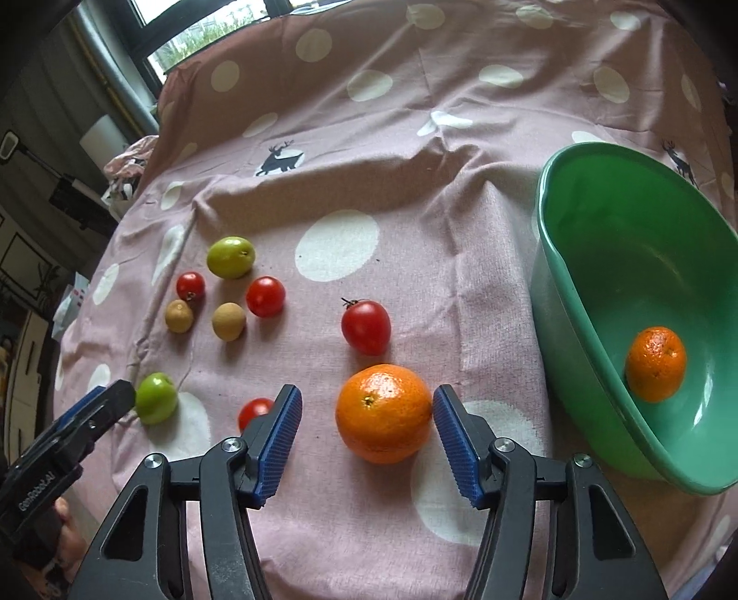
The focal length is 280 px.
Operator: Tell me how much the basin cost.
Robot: Can't tell from the photo.
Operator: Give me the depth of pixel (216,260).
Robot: 20.0 cm
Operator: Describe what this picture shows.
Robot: A black gripper with blue pads reaches around an orange on a cloth-covered surface, with red, green and brown round fruits to the left and a green basin holding another orange fruit to the right.
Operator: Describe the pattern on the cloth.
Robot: It has large white spots and a few dark deer figures on a pink background.
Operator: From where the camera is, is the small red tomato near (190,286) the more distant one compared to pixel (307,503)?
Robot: yes
